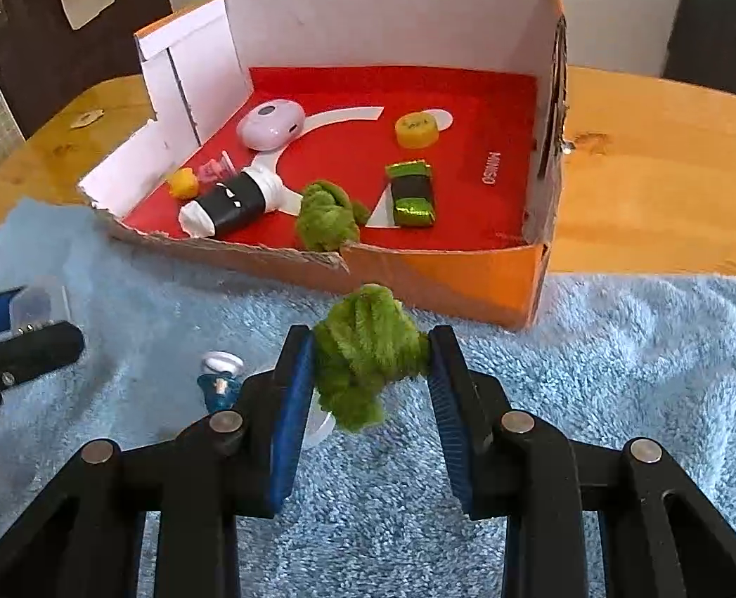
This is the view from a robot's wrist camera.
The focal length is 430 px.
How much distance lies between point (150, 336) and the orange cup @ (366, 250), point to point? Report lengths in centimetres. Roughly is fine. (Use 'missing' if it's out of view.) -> missing
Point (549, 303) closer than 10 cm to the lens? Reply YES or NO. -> NO
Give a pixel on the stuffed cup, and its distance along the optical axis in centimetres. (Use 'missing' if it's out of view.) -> missing
